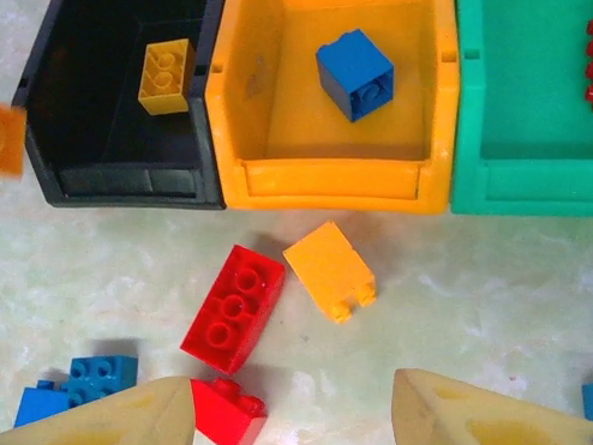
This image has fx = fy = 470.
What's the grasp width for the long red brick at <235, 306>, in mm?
About 36 mm.
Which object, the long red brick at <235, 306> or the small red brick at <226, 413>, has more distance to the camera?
The long red brick.
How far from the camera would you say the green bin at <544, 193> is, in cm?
About 22.3 cm.
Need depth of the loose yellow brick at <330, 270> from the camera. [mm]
About 238 mm.
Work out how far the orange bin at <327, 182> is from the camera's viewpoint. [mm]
About 247 mm.
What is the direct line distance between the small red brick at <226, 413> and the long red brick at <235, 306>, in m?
About 0.057 m.
